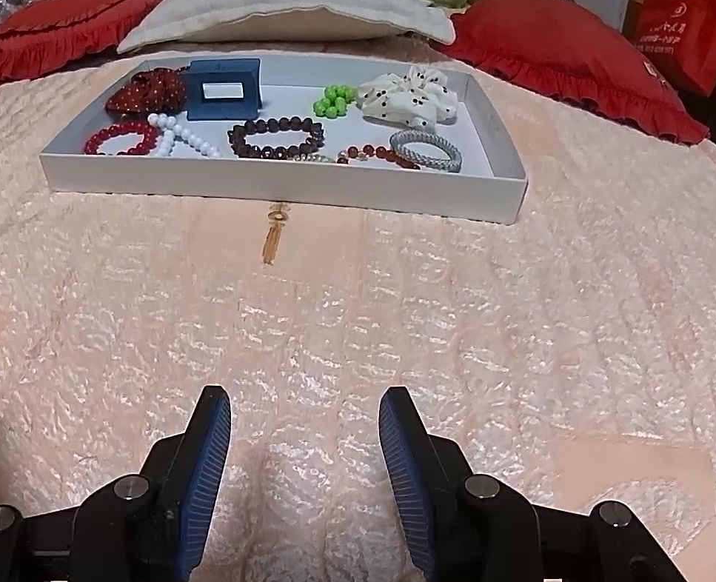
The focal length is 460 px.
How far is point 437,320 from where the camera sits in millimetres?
226

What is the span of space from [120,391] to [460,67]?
19.33 inches

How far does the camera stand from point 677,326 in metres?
0.237

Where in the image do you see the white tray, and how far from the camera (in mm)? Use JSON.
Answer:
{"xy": [286, 192], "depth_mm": 279}

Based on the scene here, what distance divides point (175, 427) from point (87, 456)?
41 mm

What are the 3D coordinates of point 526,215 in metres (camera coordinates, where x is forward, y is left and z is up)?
(0.298, -0.118, 0.051)

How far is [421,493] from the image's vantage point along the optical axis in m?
0.080

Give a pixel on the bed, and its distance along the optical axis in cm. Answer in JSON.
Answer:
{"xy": [367, 322], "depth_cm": 22.0}

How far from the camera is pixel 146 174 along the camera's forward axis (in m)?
0.270

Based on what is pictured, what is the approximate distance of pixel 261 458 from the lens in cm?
16.7

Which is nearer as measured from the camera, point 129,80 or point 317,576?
point 317,576

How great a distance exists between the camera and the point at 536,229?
287mm

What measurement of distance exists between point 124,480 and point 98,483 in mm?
103

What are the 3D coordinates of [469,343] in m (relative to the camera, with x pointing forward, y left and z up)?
(0.217, -0.055, -0.025)

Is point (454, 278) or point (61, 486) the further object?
point (454, 278)

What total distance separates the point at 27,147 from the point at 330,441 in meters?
0.381

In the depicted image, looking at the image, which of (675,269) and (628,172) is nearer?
(675,269)

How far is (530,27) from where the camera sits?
1.662 ft

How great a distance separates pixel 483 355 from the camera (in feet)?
0.696
